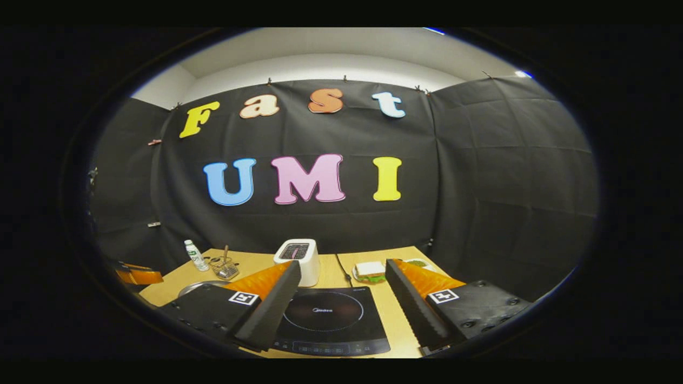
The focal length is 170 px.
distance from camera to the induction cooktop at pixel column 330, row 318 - 27.2 cm
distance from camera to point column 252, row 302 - 5.6 cm
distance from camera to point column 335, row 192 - 88.9 cm
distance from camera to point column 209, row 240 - 74.9 cm
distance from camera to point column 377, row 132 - 89.4 cm
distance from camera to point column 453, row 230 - 81.4 cm
